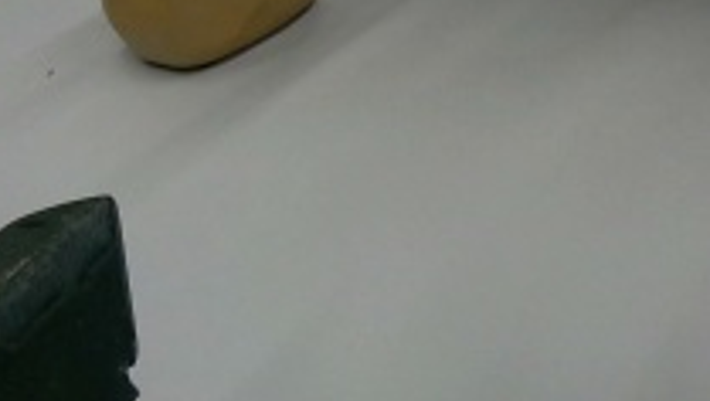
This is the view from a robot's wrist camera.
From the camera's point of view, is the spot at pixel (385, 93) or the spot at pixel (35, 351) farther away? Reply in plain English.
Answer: The spot at pixel (385, 93) sits farther back.
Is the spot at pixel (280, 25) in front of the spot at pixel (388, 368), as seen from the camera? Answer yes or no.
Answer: no
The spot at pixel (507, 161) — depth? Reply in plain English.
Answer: Roughly 21.5 cm.
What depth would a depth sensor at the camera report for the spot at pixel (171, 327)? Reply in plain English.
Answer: Maybe 18.8 cm.
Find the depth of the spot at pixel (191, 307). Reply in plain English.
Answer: 19.2 cm from the camera.
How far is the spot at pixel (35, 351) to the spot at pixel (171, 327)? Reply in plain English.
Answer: Roughly 11.4 cm.
